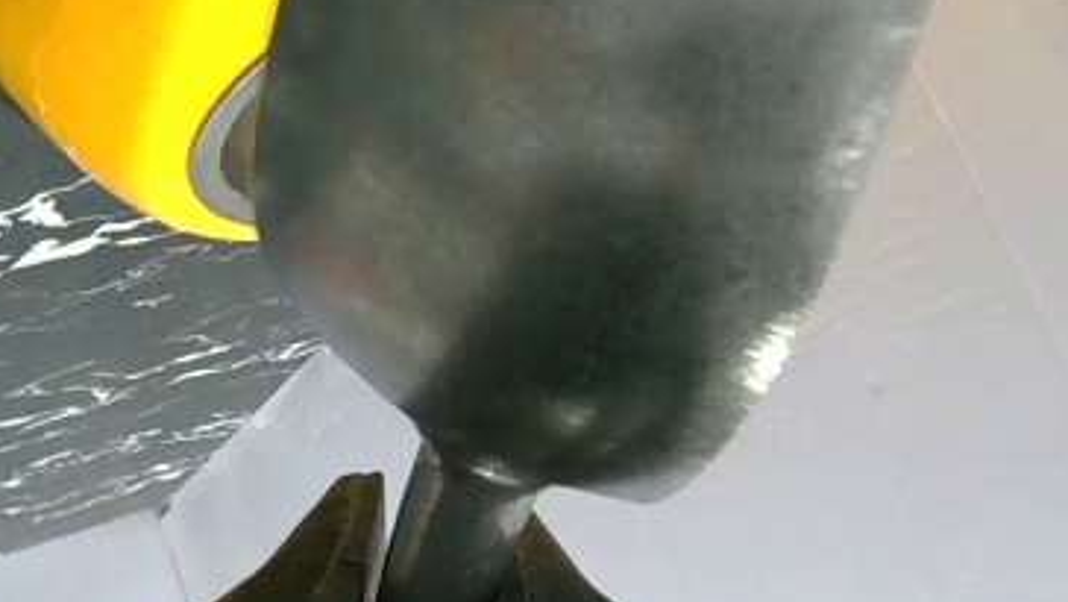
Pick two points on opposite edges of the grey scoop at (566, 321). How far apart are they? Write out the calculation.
Physical size ≈ 4.8 cm
Edge pixels: (260, 229), (771, 383)
Size in pixels = sqrt((771 - 260)^2 + (383 - 229)^2) = 534 px
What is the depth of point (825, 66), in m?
0.09
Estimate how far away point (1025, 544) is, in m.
0.33
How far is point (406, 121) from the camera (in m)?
0.09
